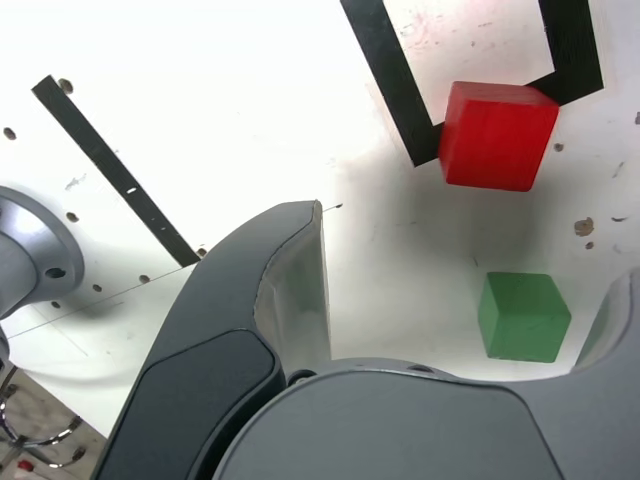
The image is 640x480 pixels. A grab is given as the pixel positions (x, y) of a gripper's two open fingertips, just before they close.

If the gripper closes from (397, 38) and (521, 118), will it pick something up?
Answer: No

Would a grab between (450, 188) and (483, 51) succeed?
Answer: Yes

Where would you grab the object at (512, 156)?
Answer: [[408, 110], [561, 152]]

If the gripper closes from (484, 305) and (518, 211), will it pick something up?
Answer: No

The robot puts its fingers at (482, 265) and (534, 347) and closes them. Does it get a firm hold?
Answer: Yes

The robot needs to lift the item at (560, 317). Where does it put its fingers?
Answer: [[479, 341], [564, 267]]

